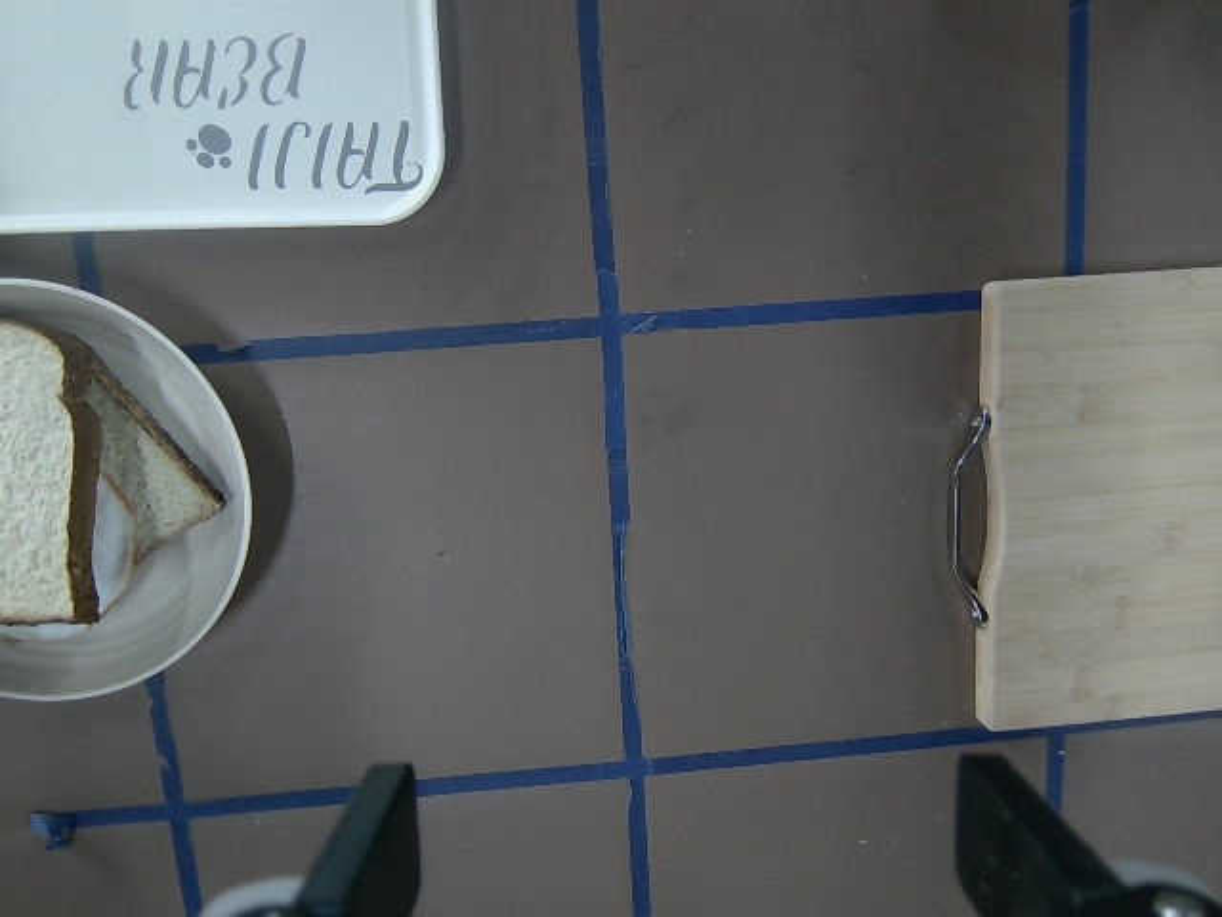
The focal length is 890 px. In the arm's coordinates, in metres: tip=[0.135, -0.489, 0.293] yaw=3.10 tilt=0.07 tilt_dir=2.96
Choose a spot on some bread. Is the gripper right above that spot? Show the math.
Bread: pixel (48, 425)
Where the gripper would land: (601, 503)
Gap right in the picture ≈ -0.246 m
Gap up in the picture ≈ 0.051 m
Picture right, in the arm's axes = (cos(yaw), sin(yaw)) = (cos(3.10), sin(3.10)) = (-0.999, 0.042)
Picture up, in the arm's axes = (-sin(yaw), cos(yaw)) = (-0.042, -0.999)
Move = gap right * picture right + gap up * picture up = -0.246 * (-0.999, 0.042) + 0.051 * (-0.042, -0.999) = (0.244, -0.061) m
Goal = tip + move = (0.135, -0.489) + (0.244, -0.061) = (0.379, -0.550) m
Distance to move = sqrt(0.244^2 + (-0.061)^2) = 0.252 m
Lined up (within 0.02 m)? 0.252 >= 0.02, so no
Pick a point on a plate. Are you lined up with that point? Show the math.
Plate: pixel (180, 591)
Where the gripper would land: (601, 503)
Gap right in the picture ≈ -0.209 m
Gap up in the picture ≈ -0.036 m
Picture right, in the arm's axes = (cos(yaw), sin(yaw)) = (cos(3.10), sin(3.10)) = (-0.999, 0.042)
Picture up, in the arm's axes = (-sin(yaw), cos(yaw)) = (-0.042, -0.999)
Move = gap right * picture right + gap up * picture up = -0.209 * (-0.999, 0.042) + (-0.036) * (-0.042, -0.999) = (0.210, 0.027) m
Goal = tip + move = (0.135, -0.489) + (0.210, 0.027) = (0.345, -0.462) m
Distance to move = sqrt(0.210^2 + 0.027^2) = 0.212 m
Lined up (within 0.02 m)? 0.212 >= 0.02, so no
